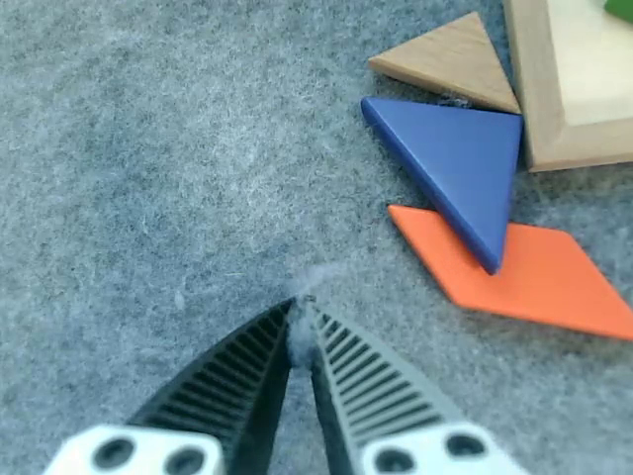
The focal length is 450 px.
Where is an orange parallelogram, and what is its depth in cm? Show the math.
Location: (548, 282)
Endpoints: (502, 315), (520, 225)
Span in pixels = √((520 − 502)² + (315 − 225)²) = 92 px
Actual span ≈ 2.5 cm
Distance = focal length × actual span / span in pixels = 450 × 2.5 / 92 = 12.2 cm
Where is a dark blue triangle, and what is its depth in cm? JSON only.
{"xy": [458, 152], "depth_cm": 12.4}
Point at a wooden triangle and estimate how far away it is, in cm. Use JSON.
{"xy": [453, 58], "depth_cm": 13.1}
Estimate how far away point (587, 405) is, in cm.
11.9
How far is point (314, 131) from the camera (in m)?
0.15
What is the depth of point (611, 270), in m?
0.12
